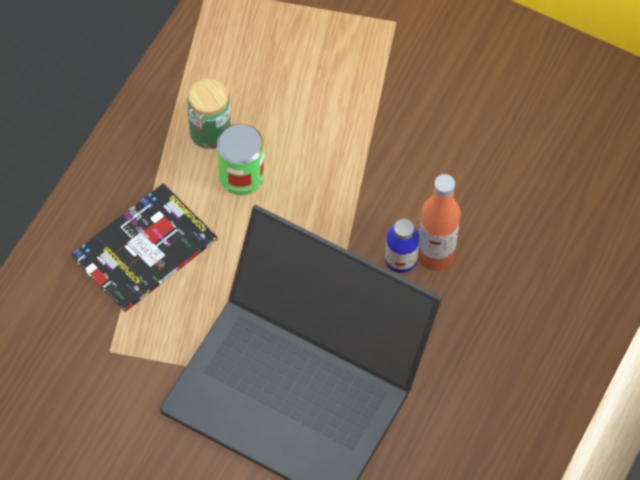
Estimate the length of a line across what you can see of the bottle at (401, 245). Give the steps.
Actual size ≈ 5.0 cm
Edge pixels: (386, 244), (418, 247)
Apparent size = √((418 − 386)² + (247 − 244)²) = 32 px
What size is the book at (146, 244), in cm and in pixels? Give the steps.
Actual size ≈ 19.3 cm
Edge pixels: (98, 283), (190, 210)
Apparent size = √((190 − 98)² + (283 − 210)²) = 117 px
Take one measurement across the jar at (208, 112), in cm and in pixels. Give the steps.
Actual size ≈ 6.5 cm
Edge pixels: (188, 114), (229, 112)
Apparent size = √((229 − 188)² + (114 − 112)²) = 41 px
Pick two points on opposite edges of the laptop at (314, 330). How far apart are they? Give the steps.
Actual size ≈ 35.2 cm
Edge pixels: (251, 460), (353, 253)
Apparent size = √((353 − 251)² + (460 − 253)²) = 231 px
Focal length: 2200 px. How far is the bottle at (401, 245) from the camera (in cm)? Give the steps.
Depth = focal length × actual size / apparent size = 2200 × 5.0 / 32 = 343.8 cm
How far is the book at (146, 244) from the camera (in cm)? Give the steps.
Depth = focal length × actual size / apparent size = 2200 × 19.3 / 117 = 362.9 cm
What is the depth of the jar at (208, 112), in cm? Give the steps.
Depth = focal length × actual size / apparent size = 2200 × 6.5 / 41 = 348.8 cm
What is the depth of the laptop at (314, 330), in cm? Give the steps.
Depth = focal length × actual size / apparent size = 2200 × 35.2 / 231 = 335.2 cm
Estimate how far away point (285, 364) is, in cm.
340.0
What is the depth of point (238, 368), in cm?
339.6
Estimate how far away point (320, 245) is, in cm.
330.7
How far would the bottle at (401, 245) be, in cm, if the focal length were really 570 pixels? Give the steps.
Depth = focal length × actual size / apparent size = 570 × 5.0 / 32 = 89.1 cm
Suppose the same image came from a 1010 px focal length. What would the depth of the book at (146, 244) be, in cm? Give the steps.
Depth = focal length × actual size / apparent size = 1010 × 19.3 / 117 = 166.6 cm
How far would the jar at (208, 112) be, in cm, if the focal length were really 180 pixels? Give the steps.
Depth = focal length × actual size / apparent size = 180 × 6.5 / 41 = 28.5 cm
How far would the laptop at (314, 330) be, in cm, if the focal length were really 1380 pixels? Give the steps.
Depth = focal length × actual size / apparent size = 1380 × 35.2 / 231 = 210.3 cm
